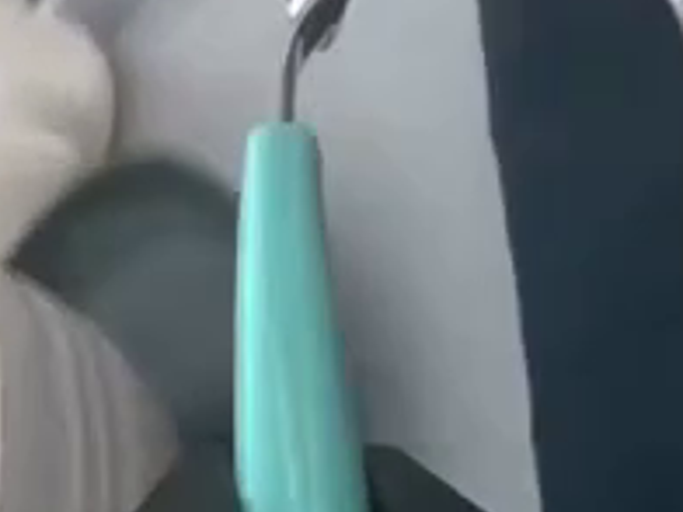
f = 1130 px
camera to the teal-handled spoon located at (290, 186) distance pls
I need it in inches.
Estimated at 4.7 in.
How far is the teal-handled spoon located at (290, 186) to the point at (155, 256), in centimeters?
Roughly 18.8 cm in a straight line.
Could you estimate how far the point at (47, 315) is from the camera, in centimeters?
Close to 22.7 cm.
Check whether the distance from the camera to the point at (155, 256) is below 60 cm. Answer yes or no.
Yes
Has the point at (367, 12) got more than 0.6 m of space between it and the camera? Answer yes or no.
No
